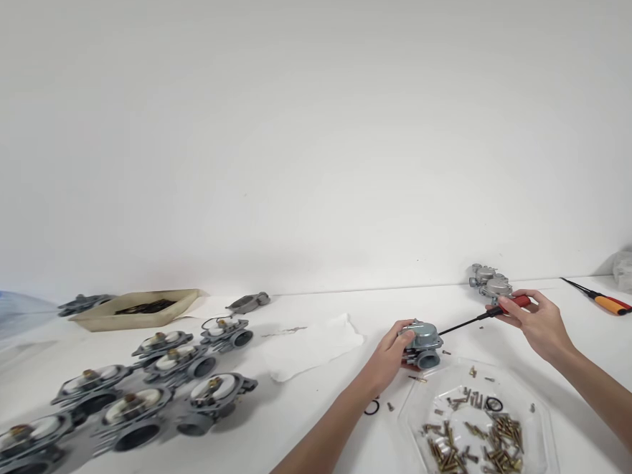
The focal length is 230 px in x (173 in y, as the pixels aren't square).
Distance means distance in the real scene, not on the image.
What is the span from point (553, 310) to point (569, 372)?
0.337ft

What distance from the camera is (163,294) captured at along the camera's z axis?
896 mm

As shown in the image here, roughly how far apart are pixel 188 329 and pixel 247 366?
260mm

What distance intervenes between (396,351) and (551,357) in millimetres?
221

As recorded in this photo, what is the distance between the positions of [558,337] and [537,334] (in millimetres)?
26

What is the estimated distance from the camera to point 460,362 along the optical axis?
0.344 m

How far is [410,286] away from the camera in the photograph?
0.663 metres

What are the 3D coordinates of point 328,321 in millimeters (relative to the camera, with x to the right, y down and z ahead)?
(31, 259, 577)

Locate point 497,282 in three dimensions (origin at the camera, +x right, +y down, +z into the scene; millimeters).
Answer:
(408, 151, 434)

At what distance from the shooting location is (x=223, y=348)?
0.543 m

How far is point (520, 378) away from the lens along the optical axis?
0.280m

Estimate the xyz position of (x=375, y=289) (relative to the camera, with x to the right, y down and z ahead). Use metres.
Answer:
(0.169, 0.211, 0.688)

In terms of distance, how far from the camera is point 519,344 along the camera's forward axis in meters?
0.333

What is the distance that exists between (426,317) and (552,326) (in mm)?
279

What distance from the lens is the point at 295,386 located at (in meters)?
0.424

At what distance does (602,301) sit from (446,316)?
1.385ft

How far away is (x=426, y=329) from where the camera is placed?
14.02 inches

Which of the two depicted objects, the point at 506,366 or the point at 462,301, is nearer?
the point at 506,366

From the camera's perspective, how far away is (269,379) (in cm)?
45.5

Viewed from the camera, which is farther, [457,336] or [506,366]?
[457,336]
